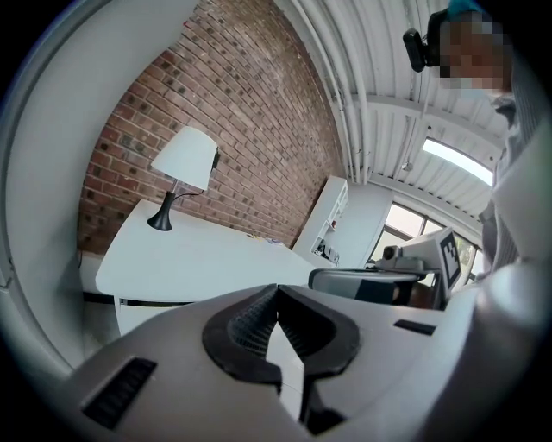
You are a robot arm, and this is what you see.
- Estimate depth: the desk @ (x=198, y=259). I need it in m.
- In this image, the depth of the desk @ (x=198, y=259) is roughly 0.38 m.
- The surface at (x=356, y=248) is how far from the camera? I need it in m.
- The estimated depth of the surface at (x=356, y=248) from the camera is 2.52 m.
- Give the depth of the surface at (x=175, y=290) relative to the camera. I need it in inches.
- The distance between the lens and the surface at (x=175, y=290) is 9 in.
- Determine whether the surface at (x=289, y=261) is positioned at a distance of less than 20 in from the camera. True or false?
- False.
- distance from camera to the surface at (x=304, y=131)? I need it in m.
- Relative to the camera, the surface at (x=304, y=131) sits at a depth of 1.20 m.
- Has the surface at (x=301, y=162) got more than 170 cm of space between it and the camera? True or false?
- False.
